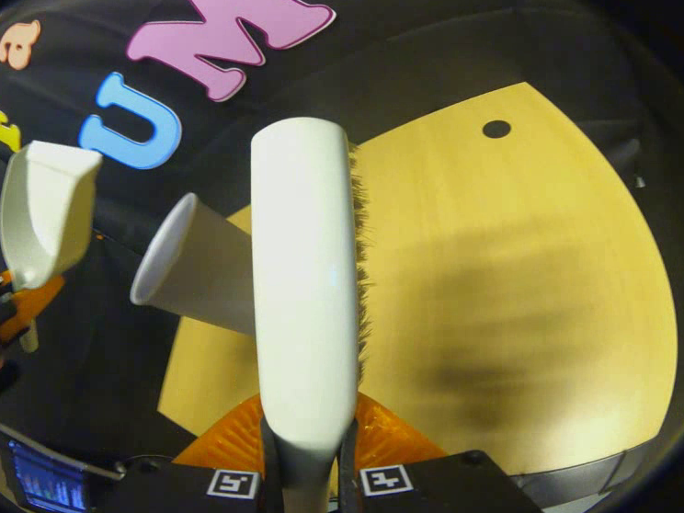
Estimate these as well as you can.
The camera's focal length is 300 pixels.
**Is it more than 4 cm from the camera to the small broom at x=303, y=273?**
Yep.

**Work out whether the spot at pixel x=284, y=384 or the spot at pixel x=60, y=344 is the more distant one.**
spot at pixel x=60, y=344

**Camera-to-spot at pixel x=297, y=181 range? In cm, please. Leave out the unit.**
9.2

